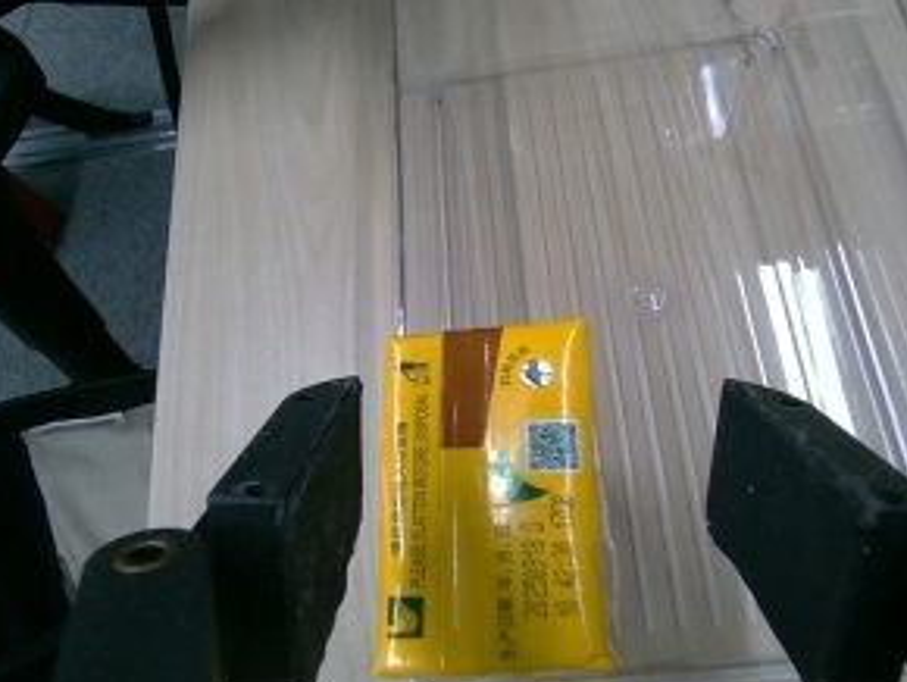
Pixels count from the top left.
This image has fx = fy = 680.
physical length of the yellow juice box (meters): 0.061
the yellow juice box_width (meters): 0.038
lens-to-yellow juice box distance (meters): 0.116
